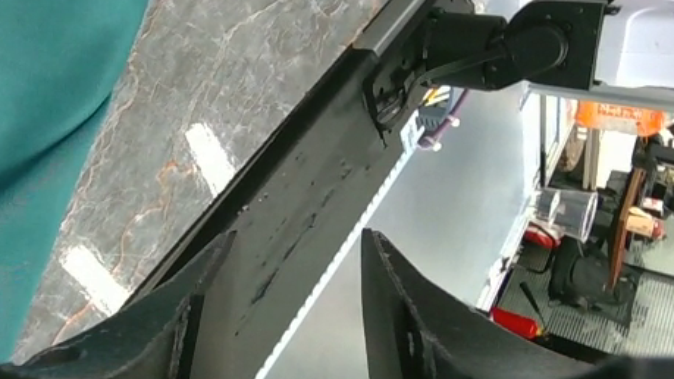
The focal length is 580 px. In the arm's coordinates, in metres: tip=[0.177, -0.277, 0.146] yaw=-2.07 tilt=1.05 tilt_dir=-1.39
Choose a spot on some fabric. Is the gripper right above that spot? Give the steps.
Fabric: pixel (5, 18)
Spot straight below the gripper: (43, 161)
Gap right in the image ≈ -0.007 m
Gap up in the image ≈ 0.053 m
Image right, in the arm's axes = (cos(yaw), sin(yaw)) = (cos(-2.07), sin(-2.07)) = (-0.479, -0.878)
Image up, in the arm's axes = (-sin(yaw), cos(yaw)) = (0.878, -0.479)
Move = gap right × image right + gap up × image up = -0.007 × (-0.479, -0.878) + 0.053 × (0.878, -0.479) = (0.050, -0.019) m
Goal = tip + move = (0.177, -0.277) + (0.050, -0.019) = (0.227, -0.296) m
Distance to move = √(0.050² + (-0.019)²) = 0.053 m
Lined up (within 0.02 m)? 0.053 ≥ 0.02, so no
